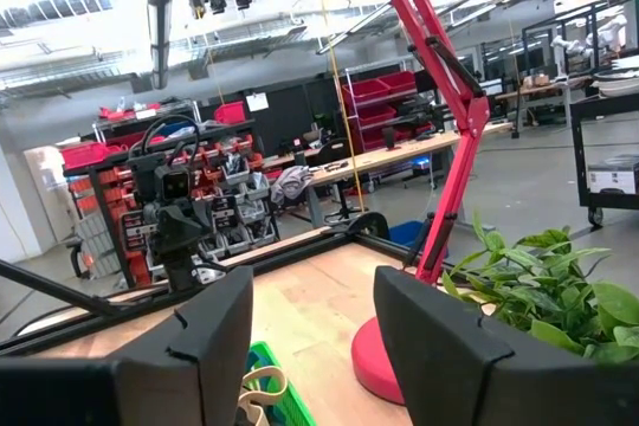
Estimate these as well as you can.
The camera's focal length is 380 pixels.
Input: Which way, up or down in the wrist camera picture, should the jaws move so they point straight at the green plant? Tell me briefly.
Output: Move the hand down.
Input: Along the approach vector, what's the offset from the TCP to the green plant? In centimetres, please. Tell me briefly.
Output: Around 8.0 centimetres to go.
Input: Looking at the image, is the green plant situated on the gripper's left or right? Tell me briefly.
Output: Right.
